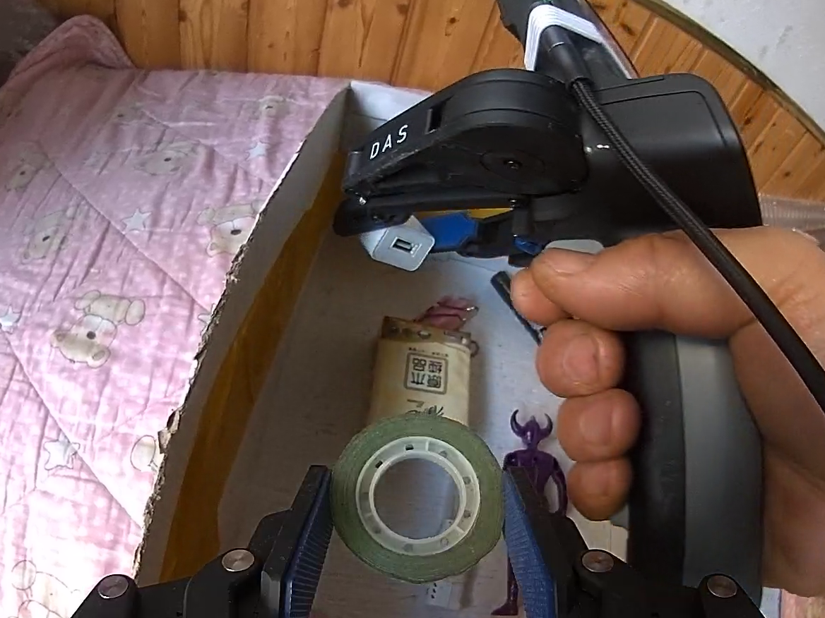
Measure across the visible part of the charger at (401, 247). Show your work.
Real size ~ 3.1 cm
Edges: (372, 258), (433, 236)
Size in pixels = sqrt((433 - 372)**2 + (258 - 236)**2) = 65 px
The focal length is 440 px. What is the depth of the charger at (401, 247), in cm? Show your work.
Depth = focal length * real size / size in pixels = 440 * 3.1 / 65 = 21.0 cm
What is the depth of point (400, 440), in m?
0.121
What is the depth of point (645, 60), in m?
0.392
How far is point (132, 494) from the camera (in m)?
0.188
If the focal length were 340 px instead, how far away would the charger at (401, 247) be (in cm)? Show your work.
Depth = focal length * real size / size in pixels = 340 * 3.1 / 65 = 16.2 cm
